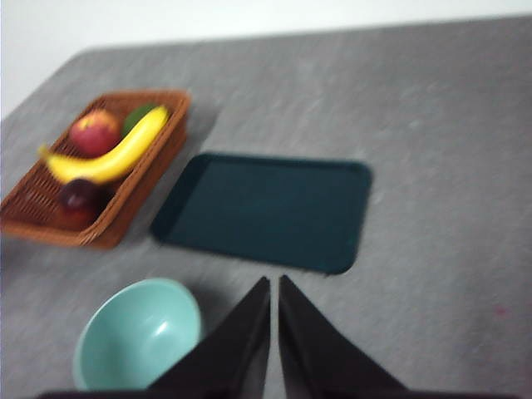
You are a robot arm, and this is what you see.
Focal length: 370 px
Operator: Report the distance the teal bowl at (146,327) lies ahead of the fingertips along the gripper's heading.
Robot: 8.3 in
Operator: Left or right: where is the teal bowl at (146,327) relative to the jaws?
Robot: Left
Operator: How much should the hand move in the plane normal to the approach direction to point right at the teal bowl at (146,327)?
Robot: 5.2 in to the left; 7.7 in down
